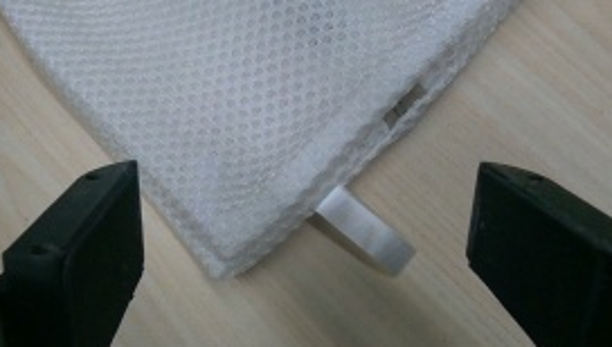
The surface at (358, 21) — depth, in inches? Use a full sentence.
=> The surface at (358, 21) is at a depth of 6.3 in.
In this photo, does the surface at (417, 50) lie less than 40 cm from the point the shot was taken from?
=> yes
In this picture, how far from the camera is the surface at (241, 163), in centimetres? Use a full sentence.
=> The range from the camera to the surface at (241, 163) is 15.5 cm.
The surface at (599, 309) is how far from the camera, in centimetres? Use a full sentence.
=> In camera coordinates, the surface at (599, 309) has a depth of 7.2 cm.
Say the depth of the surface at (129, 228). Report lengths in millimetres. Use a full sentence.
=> From the lens, the surface at (129, 228) is about 88 mm away.
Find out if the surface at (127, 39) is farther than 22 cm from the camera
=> no
